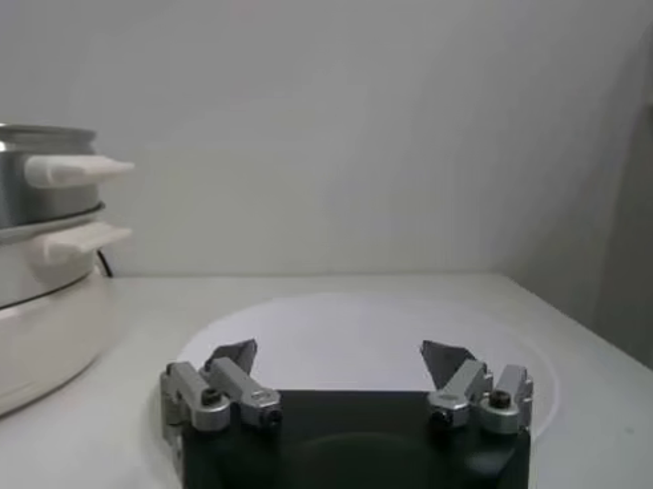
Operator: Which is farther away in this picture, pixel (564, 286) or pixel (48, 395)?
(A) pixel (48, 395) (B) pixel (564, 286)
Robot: B
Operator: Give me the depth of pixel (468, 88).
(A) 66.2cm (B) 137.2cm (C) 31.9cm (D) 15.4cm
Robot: A
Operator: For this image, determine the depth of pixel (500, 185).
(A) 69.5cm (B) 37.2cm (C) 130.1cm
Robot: A
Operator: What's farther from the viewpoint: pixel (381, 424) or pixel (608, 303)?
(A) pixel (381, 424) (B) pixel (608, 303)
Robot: B
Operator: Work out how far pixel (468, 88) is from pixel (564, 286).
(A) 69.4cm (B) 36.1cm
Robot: B
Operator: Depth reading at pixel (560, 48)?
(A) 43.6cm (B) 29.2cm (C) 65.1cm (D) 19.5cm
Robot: C
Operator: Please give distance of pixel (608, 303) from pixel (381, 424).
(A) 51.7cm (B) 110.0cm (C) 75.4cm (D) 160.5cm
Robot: C
